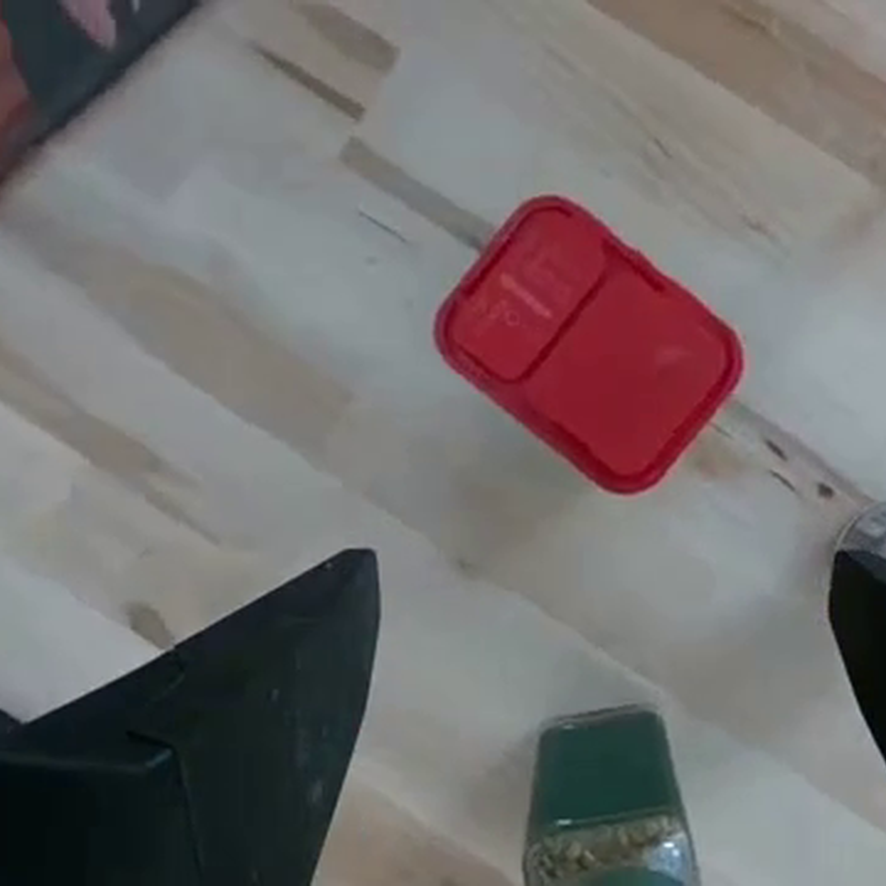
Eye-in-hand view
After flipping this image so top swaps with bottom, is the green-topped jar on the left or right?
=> right
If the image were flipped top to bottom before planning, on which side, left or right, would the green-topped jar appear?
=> right
